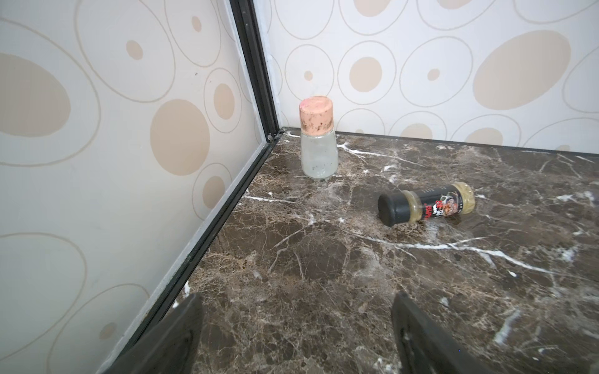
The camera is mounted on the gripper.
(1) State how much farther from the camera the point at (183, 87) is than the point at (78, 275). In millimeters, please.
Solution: 83 mm
